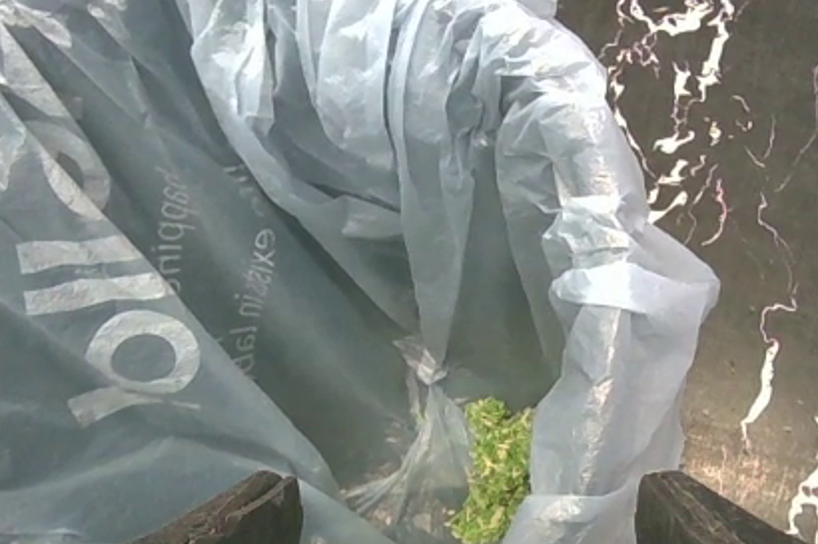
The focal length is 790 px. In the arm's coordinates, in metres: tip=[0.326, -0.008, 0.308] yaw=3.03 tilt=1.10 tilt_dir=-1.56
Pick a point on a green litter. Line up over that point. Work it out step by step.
Green litter: pixel (497, 433)
Where the gripper would land: (576, 521)
Error right in the picture ≈ -0.037 m
Error up in the picture ≈ 0.046 m
Picture right, in the arm's axes = (cos(yaw), sin(yaw)) = (cos(3.03), sin(3.03)) = (-0.994, 0.111)
Picture up, in the arm's axes = (-sin(yaw), cos(yaw)) = (-0.111, -0.994)
Move = error right × picture right + error up × picture up = -0.037 × (-0.994, 0.111) + 0.046 × (-0.111, -0.994) = (0.032, -0.050) m
Goal = tip + move = (0.326, -0.008) + (0.032, -0.050) = (0.358, -0.058) m
Length of the move = √(0.032² + (-0.050)²) = 0.059 m
Lined up before the move (within 0.02 m)? 0.059 ≥ 0.02, so no
